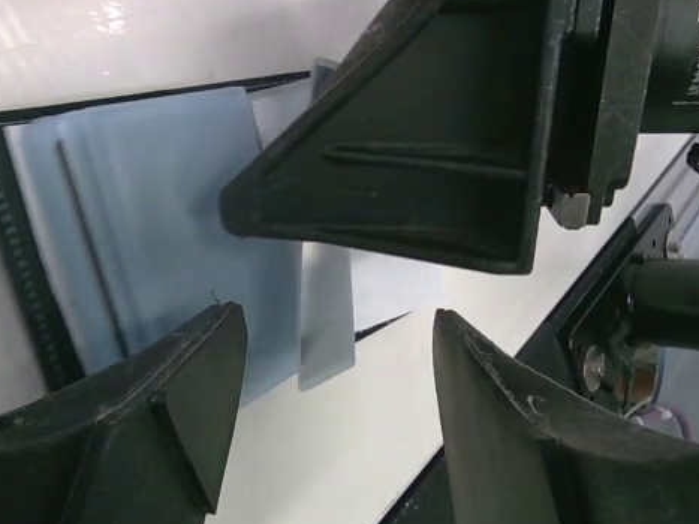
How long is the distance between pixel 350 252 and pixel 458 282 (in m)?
0.084

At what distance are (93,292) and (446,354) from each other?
9.5 centimetres

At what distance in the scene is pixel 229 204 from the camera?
0.506 ft

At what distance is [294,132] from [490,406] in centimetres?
8.4

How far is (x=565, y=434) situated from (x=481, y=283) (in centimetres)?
23.3

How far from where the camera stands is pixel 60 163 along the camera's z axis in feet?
0.488

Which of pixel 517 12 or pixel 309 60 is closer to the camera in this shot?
pixel 517 12

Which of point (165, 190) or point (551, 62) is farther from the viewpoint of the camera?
point (165, 190)

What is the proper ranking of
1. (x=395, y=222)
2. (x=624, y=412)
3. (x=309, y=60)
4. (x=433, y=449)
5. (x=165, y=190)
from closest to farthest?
(x=395, y=222), (x=165, y=190), (x=309, y=60), (x=433, y=449), (x=624, y=412)

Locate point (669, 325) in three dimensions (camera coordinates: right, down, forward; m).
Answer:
(0.211, 0.042, 0.382)

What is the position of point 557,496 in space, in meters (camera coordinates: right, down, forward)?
(0.020, 0.022, 0.055)

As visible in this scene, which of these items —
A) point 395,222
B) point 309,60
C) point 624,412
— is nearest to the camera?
point 395,222

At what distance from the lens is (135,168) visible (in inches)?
6.36

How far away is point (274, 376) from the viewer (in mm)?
196

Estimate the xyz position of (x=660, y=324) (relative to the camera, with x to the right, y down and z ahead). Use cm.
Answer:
(20.7, 4.1, 38.5)

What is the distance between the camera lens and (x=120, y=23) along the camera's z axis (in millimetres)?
170

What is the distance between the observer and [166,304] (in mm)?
169

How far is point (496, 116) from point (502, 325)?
20.0 centimetres

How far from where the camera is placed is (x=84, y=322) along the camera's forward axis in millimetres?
154

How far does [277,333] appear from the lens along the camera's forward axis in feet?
0.642

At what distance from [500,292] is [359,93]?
0.200 meters

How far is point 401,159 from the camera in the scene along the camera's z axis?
139 millimetres

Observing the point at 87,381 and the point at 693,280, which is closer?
the point at 87,381
